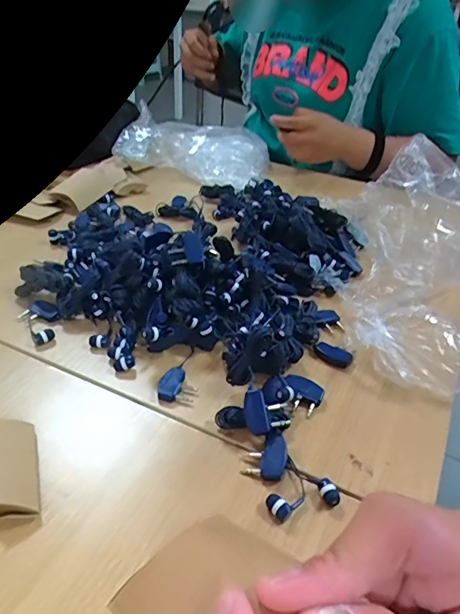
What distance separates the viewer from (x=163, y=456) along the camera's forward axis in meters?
0.371

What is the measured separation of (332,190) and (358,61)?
1.019 ft

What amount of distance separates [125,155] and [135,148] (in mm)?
22

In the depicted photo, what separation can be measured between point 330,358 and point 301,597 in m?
0.336

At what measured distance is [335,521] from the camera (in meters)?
0.334

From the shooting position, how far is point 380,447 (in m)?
0.383

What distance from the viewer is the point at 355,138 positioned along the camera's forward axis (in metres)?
0.871

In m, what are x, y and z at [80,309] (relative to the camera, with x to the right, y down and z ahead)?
(-0.156, 0.003, 0.510)

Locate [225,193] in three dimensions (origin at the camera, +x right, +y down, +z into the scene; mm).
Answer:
(-7, -169, 733)

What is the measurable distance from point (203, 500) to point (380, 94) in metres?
0.874

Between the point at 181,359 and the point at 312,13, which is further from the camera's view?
the point at 312,13

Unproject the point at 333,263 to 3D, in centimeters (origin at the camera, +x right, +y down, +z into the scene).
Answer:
(12.1, -5.1, 57.9)

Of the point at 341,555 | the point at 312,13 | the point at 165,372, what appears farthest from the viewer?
the point at 312,13

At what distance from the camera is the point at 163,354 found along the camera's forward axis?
1.510 feet

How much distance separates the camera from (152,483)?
0.350 metres

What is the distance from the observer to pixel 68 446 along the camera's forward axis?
0.375m

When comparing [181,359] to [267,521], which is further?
[181,359]

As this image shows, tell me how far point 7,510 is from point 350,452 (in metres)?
0.247

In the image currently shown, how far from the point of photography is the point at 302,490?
0.351 meters

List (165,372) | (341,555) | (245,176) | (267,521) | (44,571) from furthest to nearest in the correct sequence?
(245,176)
(165,372)
(267,521)
(44,571)
(341,555)

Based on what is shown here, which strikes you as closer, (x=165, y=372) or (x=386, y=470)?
(x=386, y=470)

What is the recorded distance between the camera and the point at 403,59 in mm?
889

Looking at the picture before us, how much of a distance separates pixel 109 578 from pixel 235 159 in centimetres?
69.0
